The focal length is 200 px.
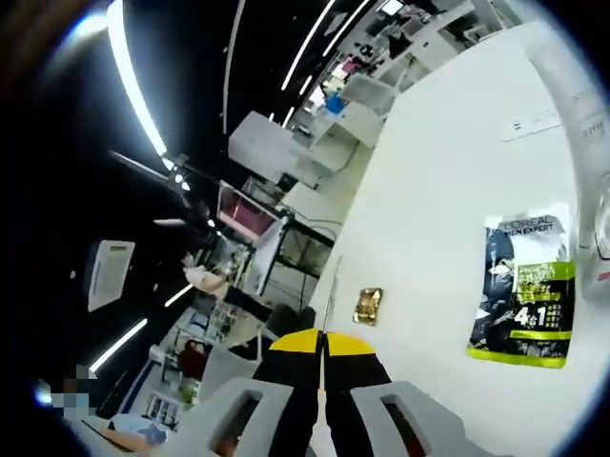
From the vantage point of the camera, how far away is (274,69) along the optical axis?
333.6cm

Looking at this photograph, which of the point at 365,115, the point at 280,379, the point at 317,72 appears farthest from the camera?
the point at 317,72

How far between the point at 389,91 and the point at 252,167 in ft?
12.688

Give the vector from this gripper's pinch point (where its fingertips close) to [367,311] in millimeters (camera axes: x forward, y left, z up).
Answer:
(181, -70, -64)

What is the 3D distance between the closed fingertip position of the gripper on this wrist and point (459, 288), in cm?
16.3

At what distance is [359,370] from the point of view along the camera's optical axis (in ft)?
0.217

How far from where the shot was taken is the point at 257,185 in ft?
15.483

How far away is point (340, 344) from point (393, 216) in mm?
330

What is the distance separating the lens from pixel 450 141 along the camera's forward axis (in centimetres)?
30.0

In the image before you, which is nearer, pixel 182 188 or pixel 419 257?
pixel 419 257

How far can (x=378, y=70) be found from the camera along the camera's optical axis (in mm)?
1730

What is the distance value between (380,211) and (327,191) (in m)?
3.313

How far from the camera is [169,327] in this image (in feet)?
13.200

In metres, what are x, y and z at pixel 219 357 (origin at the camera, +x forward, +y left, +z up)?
(0.915, 0.566, -0.686)

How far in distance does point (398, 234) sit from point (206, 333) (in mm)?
5735

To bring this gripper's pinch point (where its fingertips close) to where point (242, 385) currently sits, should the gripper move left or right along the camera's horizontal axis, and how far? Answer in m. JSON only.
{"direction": "left", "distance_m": 0.036}

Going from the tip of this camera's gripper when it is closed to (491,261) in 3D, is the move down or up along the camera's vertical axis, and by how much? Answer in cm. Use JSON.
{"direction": "up", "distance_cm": 3.1}

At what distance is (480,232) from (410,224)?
142mm

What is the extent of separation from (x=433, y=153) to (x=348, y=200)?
7.433 ft

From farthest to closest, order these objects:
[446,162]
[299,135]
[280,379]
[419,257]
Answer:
[299,135] > [446,162] > [419,257] > [280,379]

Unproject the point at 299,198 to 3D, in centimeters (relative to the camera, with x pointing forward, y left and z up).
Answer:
(194.9, 17.8, 39.4)

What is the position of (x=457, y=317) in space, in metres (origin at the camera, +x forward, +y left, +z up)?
(0.170, -0.153, -0.087)

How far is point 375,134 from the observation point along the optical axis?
2343 mm

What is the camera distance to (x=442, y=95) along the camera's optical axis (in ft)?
1.228

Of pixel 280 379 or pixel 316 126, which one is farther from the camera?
pixel 316 126

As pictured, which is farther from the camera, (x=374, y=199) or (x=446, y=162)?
(x=374, y=199)

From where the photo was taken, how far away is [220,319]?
4641 millimetres
